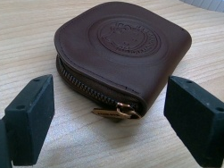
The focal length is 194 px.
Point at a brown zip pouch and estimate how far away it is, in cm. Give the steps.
Position in the image: (122, 48)
Edges: (65, 23), (163, 86)
Size in pixels = √((163 - 65)² + (86 - 23)²) = 117 px
Actual size ≈ 8.3 cm
Distance = focal length · actual size / size in pixels = 194 · 8.3 / 117 = 13.8 cm
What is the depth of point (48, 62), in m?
0.16
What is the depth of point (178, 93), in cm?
8.7
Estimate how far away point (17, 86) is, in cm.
14.6
